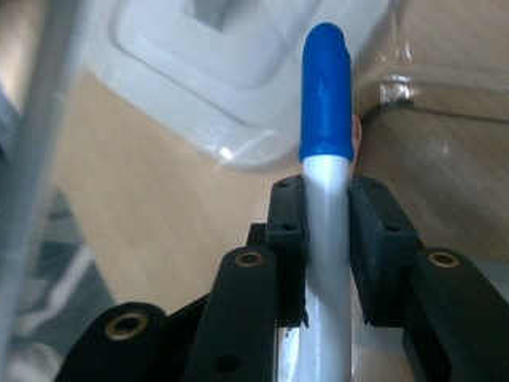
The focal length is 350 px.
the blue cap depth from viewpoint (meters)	0.111
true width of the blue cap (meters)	0.016
